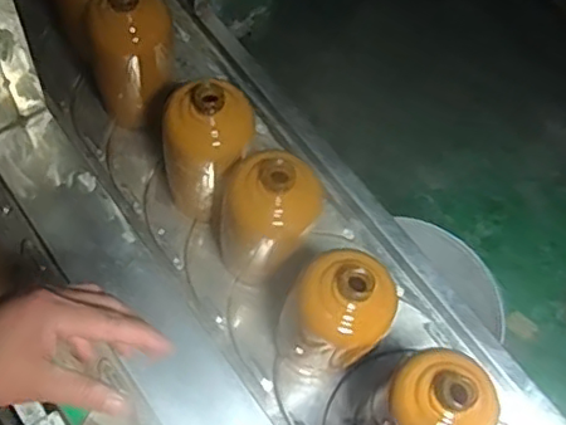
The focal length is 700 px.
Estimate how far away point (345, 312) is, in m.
0.58
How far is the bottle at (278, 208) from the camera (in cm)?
65.3
